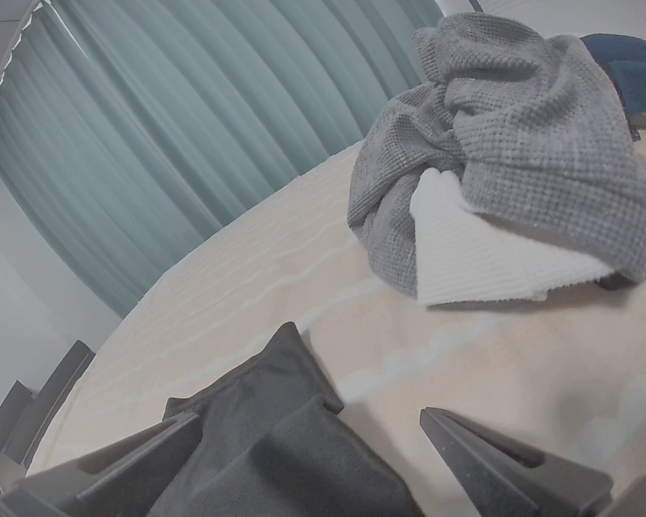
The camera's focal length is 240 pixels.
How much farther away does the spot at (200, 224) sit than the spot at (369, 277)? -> 1.24 metres
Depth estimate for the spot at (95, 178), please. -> 1.23 metres
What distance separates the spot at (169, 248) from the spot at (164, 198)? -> 0.37 metres
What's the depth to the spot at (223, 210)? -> 1.39 metres
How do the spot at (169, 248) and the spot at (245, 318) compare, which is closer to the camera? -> the spot at (245, 318)
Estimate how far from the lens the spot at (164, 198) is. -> 1.33 metres
